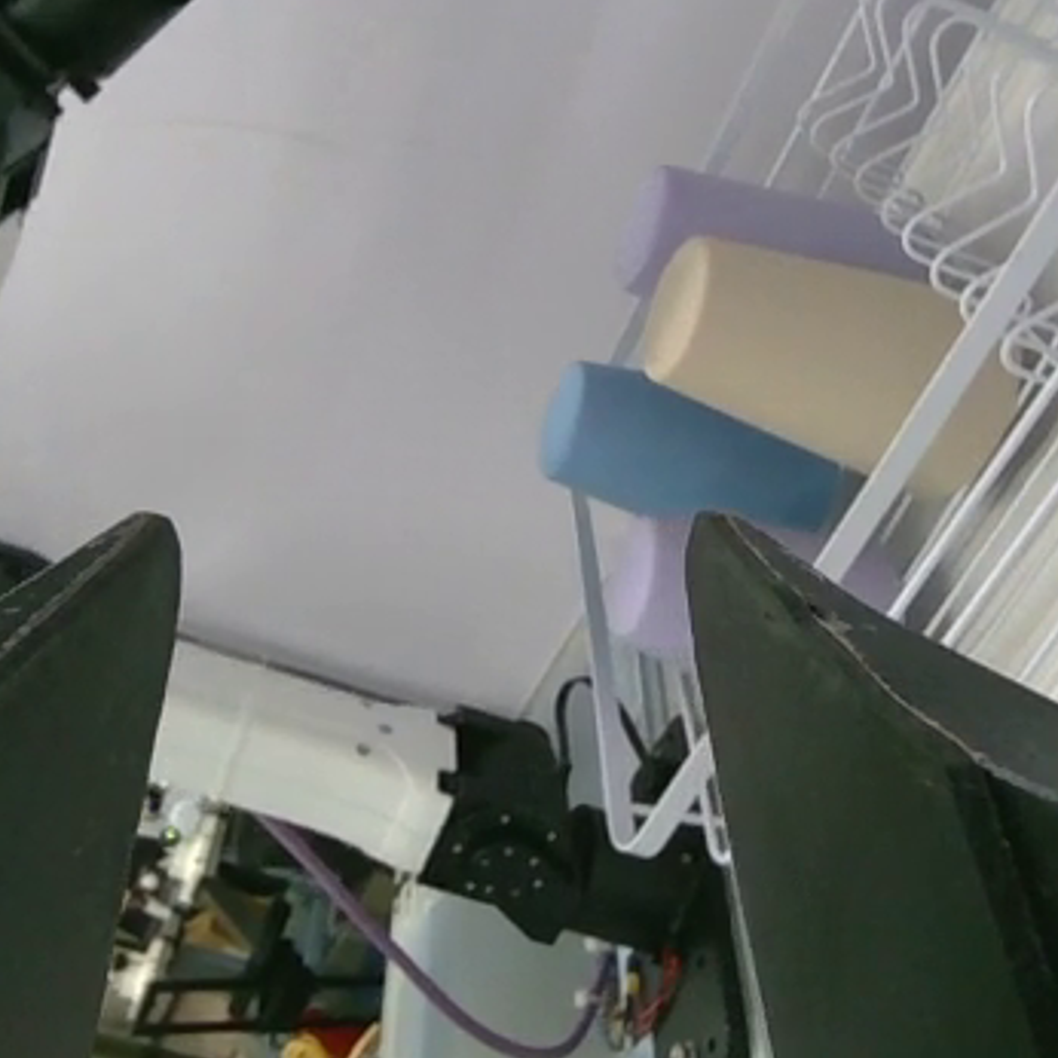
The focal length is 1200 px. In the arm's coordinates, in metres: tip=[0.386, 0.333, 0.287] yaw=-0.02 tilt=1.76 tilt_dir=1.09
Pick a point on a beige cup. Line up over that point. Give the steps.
Beige cup: pixel (817, 353)
Going straight down, the gripper lands: right of the image
Offset right in the image ≈ -0.022 m
Offset up in the image ≈ 0.290 m
Image right, in the arm's axes = (cos(yaw), sin(yaw)) = (cos(-0.02), sin(-0.02)) = (1.000, -0.020)
Image up, in the arm's axes = (-sin(yaw), cos(yaw)) = (0.020, 1.000)
Move = offset right × image right + offset up × image up = -0.022 × (1.000, -0.020) + 0.290 × (0.020, 1.000) = (-0.016, 0.290) m
New position = tip + move = (0.386, 0.333) + (-0.016, 0.290) = (0.370, 0.623) m
Length of the move = √((-0.016)² + 0.290²) = 0.290 m
Already lined up (within 0.02 m)? 0.290 ≥ 0.02, so no
